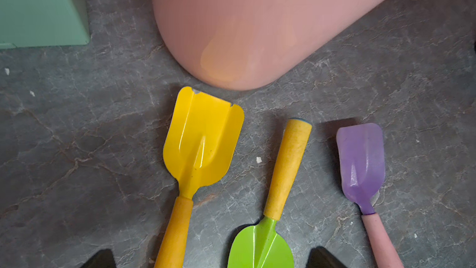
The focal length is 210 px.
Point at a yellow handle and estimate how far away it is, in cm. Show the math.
Location: (297, 132)
Endpoints: (269, 217), (301, 119)
Size in the image = √((301 − 269)² + (217 − 119)²) = 103 px
Real size ≈ 10.0 cm
Distance from the camera = focal length × real size ÷ size in the image = 210 × 10.0 ÷ 103 = 20.4 cm
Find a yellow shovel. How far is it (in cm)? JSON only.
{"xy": [206, 125], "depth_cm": 21.8}
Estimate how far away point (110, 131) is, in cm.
20.5
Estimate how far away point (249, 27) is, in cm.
13.6
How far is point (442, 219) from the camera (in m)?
0.29
